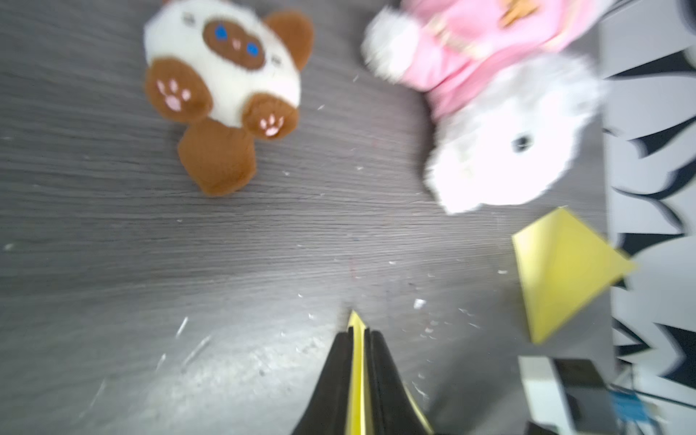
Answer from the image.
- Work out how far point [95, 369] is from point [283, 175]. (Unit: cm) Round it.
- Measured in 3D, the distance from point [95, 369] to point [283, 175] is 13 cm.
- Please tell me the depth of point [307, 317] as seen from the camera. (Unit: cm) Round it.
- The distance between the lens and point [307, 317] is 17 cm.
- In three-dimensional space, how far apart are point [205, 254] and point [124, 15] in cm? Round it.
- The distance separating point [205, 254] and point [124, 15] is roughly 13 cm.
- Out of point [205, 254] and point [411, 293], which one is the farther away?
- In this photo, of point [205, 254] and point [411, 293], the more distant one is point [411, 293].
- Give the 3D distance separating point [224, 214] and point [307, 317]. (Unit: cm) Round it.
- Between point [224, 214] and point [307, 317], the distance is 9 cm.
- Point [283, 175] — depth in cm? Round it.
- The estimated depth of point [283, 175] from the camera is 17 cm.
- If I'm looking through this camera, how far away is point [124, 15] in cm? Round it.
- The range from the camera to point [124, 15] is 13 cm.
